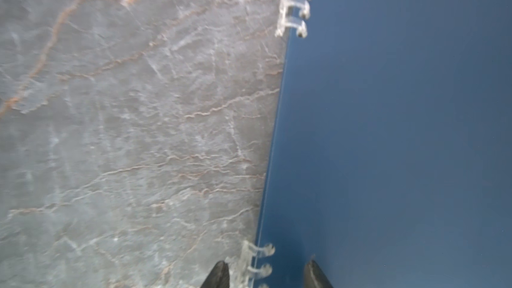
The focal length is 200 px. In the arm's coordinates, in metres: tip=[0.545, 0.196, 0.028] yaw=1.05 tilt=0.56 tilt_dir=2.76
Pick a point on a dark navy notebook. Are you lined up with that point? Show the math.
Dark navy notebook: at (412, 186)
Going straight down, the gripper lands at: (268, 264)
Error right in the image ≈ 0.072 m
Error up in the image ≈ 0.037 m
Image right, in the arm's axes = (cos(yaw), sin(yaw)) = (cos(1.05), sin(1.05)) = (0.498, 0.867)
Image up, in the arm's axes = (-sin(yaw), cos(yaw)) = (-0.867, 0.498)
Move = error right * image right + error up * image up = 0.072 * (0.498, 0.867) + 0.037 * (-0.867, 0.498) = (0.004, 0.081) m
New position = tip + move = (0.545, 0.196) + (0.004, 0.081) = (0.549, 0.277) m
Length of the move = sqrt(0.004^2 + 0.081^2) = 0.081 m
Lined up (within 0.02 m)? 0.081 >= 0.02, so no
